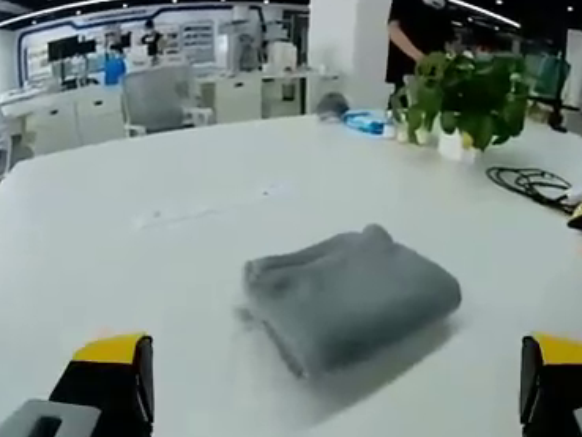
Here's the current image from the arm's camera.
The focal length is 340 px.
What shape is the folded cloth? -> Roughly rectangular
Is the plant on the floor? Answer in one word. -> No
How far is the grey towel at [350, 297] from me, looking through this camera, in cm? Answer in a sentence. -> Measured from the camera, the grey towel at [350, 297] is 31.0 cm away.
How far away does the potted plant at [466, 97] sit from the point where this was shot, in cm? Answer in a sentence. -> The potted plant at [466, 97] is at a depth of 66.6 cm.
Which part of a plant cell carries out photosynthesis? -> The chloroplast
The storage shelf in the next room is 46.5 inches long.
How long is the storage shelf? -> The storage shelf is 46.5 inches long.
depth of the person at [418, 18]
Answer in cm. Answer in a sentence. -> The person at [418, 18] is at a depth of 140.3 cm.
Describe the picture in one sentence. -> A folded grey cloth lies on a large white table between two black and yellow gripper parts, with a leafy plant, cables and an office or lab area in the background.
